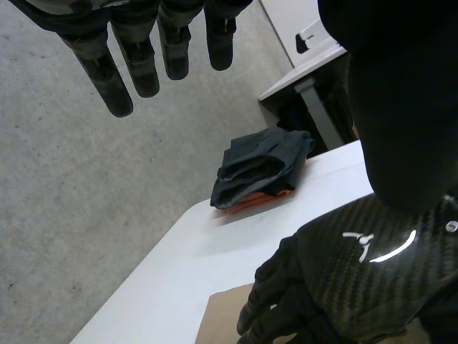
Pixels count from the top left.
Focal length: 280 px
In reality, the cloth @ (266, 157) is 0.206 m wide.
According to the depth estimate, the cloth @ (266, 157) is 0.570 m from the camera.
